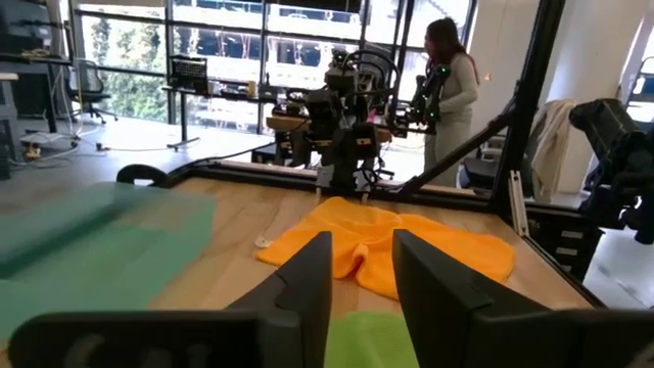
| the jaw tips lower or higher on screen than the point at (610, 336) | Higher. |
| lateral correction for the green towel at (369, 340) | Right. |
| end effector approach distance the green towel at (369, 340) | 15.8 cm. |
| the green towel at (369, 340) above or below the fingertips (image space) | Below. |
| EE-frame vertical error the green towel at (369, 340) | 19.9 cm down. |
